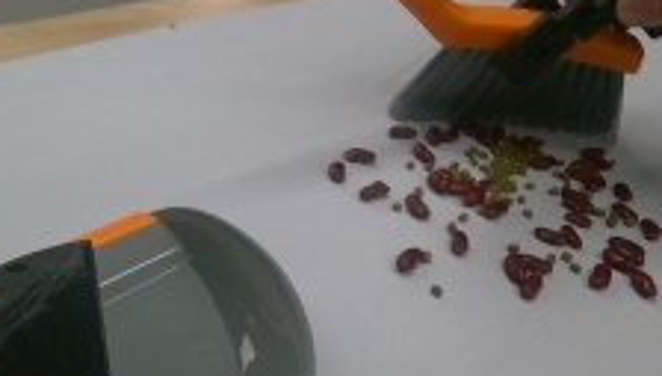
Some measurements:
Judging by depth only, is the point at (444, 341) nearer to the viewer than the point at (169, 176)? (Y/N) Y
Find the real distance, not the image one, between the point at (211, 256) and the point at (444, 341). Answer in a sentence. The vector from the point at (211, 256) to the point at (444, 341) has a length of 3.8 inches.
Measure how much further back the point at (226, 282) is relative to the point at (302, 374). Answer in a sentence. The point at (226, 282) sits deeper in the scene than the point at (302, 374), by 2.3 inches.
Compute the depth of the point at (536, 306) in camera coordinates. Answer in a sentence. As far as I can tell, the point at (536, 306) is 10.3 inches from the camera.
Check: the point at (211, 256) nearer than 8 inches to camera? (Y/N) N
